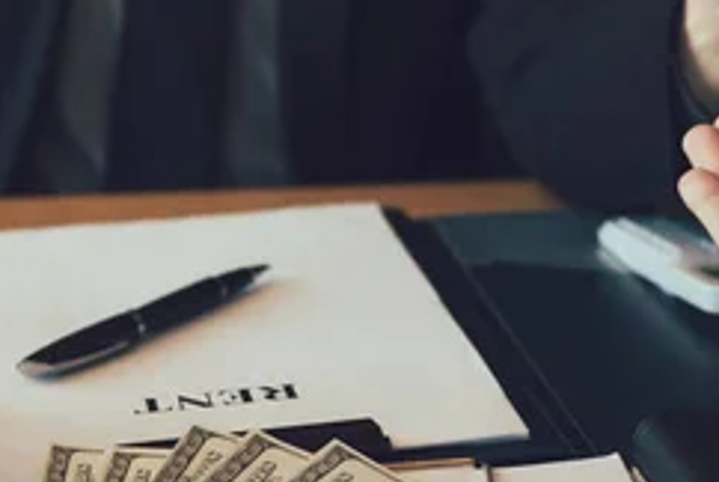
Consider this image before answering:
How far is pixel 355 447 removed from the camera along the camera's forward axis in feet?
2.52

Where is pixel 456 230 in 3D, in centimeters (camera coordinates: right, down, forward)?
(5, -1, 106)

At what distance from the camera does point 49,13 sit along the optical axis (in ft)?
4.32

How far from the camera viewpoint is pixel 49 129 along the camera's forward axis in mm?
1372

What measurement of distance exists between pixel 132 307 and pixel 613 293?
24 cm

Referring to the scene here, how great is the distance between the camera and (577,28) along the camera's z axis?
1.18 metres

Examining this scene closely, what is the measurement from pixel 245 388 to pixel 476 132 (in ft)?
2.21

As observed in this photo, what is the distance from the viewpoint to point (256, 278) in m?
0.96

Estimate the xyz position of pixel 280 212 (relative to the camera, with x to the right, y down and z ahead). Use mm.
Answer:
(-43, -16, 1064)

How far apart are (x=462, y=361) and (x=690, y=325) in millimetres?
128

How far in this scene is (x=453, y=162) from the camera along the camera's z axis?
4.84 ft

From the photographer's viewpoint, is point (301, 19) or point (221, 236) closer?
point (221, 236)

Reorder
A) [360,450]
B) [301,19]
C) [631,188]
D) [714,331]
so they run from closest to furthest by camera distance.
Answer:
1. [360,450]
2. [714,331]
3. [631,188]
4. [301,19]

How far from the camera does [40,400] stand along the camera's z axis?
0.82 meters

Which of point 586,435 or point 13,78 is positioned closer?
point 586,435

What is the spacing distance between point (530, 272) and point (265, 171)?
1.41 ft

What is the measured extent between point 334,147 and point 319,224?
0.35m

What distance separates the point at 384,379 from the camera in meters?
0.85

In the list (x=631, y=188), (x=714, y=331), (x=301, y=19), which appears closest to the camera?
(x=714, y=331)

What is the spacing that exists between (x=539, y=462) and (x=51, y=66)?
66 centimetres

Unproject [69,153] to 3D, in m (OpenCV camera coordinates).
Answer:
(-0.20, -0.06, 1.38)

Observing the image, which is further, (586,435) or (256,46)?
(256,46)

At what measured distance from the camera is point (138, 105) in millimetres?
1324
